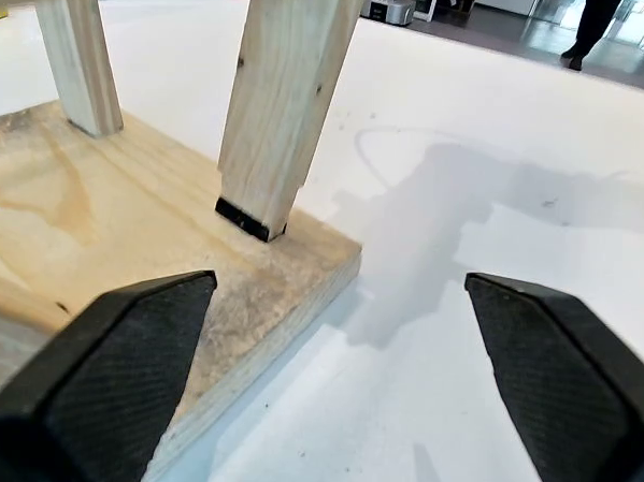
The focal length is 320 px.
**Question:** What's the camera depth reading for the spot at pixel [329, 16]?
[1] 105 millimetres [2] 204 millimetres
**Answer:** [1]

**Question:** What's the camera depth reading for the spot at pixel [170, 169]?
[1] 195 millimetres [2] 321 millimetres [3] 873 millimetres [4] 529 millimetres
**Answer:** [1]

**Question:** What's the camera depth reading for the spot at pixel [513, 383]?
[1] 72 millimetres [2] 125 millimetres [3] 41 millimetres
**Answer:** [1]

